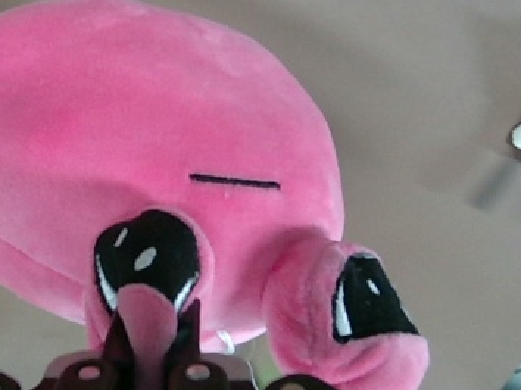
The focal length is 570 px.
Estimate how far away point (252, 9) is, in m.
0.610
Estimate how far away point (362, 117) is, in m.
0.719
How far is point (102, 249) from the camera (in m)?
0.158
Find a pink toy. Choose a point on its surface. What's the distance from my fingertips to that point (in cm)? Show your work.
Where the fingertips would meet: at (157, 351), depth ~ 16.4 cm
Pink toy: at (118, 155), depth ~ 18.8 cm
Forward = object depth - fingertip depth = 18.8 - 16.4 = 2.4 cm
Right of the fingertips ~ -1.4 cm
Down from the fingertips ~ -5.6 cm
Straight-line distance = sqrt(forward**2 + right**2 + down**2) = sqrt(2.4**2 + (-1.4)**2 + (-5.6)**2) = 6.3 cm
